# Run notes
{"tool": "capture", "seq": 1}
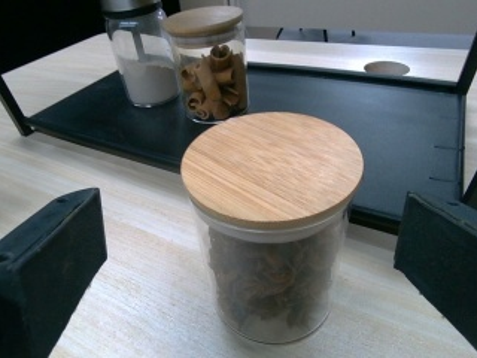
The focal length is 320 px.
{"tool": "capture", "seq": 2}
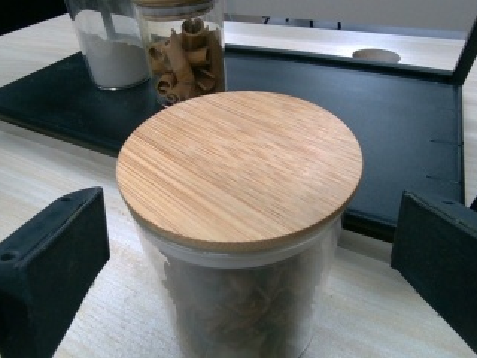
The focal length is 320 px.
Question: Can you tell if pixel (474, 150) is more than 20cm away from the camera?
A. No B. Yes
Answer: B.

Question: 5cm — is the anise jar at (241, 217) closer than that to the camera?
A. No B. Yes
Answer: A.

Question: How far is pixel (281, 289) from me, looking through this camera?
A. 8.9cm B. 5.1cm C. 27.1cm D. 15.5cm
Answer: A.

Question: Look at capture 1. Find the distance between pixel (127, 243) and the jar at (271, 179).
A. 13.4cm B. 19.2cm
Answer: A.

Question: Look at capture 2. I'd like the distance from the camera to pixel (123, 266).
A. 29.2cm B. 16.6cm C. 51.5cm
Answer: B.

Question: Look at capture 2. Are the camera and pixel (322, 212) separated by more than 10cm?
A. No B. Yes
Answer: A.

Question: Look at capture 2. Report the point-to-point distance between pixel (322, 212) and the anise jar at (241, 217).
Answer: 1.8cm.

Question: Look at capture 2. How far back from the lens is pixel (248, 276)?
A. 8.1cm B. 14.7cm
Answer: A.

